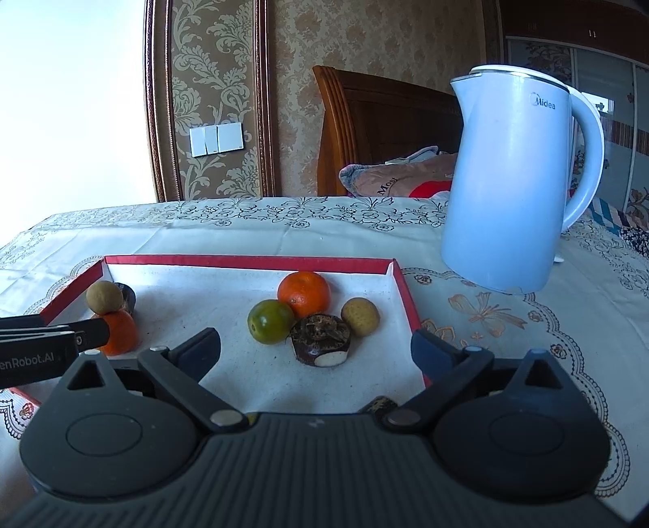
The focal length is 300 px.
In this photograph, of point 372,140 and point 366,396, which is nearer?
point 366,396

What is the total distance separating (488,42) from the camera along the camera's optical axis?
1.85 metres

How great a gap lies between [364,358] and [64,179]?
95.2cm

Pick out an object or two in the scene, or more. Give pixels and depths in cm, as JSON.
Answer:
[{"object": "green citrus", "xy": [271, 322], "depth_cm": 20.9}, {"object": "red-rimmed white tray", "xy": [252, 262], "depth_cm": 28.0}]

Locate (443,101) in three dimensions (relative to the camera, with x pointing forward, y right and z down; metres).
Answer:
(1.559, 0.782, -0.949)

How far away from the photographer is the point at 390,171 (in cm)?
106.3

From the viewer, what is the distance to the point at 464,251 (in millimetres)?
302

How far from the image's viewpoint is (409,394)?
6.96 inches

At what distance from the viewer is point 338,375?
7.68 inches

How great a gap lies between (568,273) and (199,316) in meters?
0.44

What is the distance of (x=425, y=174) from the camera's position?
3.560 ft

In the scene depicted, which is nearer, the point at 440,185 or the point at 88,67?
the point at 88,67

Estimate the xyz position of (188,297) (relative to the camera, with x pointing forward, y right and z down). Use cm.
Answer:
(27.6, -12.4, 4.0)

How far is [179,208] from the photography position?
21.29 inches

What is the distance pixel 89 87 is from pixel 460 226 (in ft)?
3.17

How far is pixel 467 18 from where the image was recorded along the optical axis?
159.7 centimetres

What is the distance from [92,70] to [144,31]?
187mm

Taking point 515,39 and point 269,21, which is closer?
point 269,21
